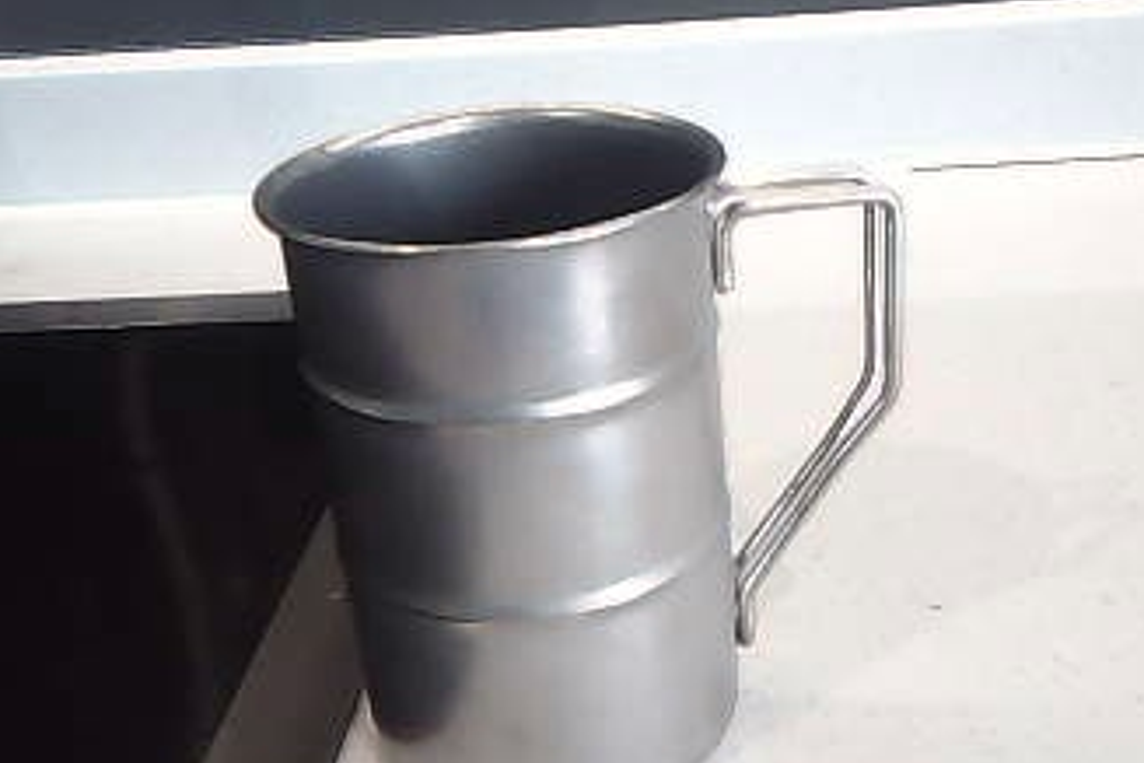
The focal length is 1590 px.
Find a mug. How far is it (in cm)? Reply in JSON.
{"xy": [509, 274], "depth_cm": 22.5}
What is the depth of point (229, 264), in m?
0.54
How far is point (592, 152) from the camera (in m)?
0.28
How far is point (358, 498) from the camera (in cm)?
25.7
